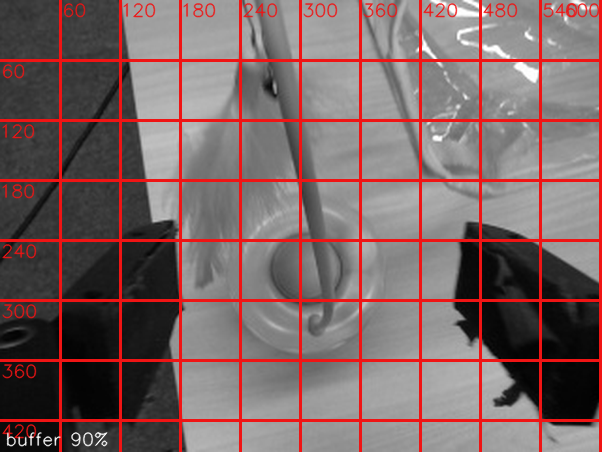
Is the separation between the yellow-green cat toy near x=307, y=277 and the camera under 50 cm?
Yes.
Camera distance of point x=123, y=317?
6.8 cm.
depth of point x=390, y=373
26.2 cm.
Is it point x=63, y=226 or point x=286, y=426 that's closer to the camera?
Point x=286, y=426.
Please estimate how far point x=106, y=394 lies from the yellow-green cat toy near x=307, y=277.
15.0 cm.
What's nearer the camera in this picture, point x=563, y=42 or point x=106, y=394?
Point x=106, y=394.
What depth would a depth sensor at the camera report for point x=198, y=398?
25.1 cm.
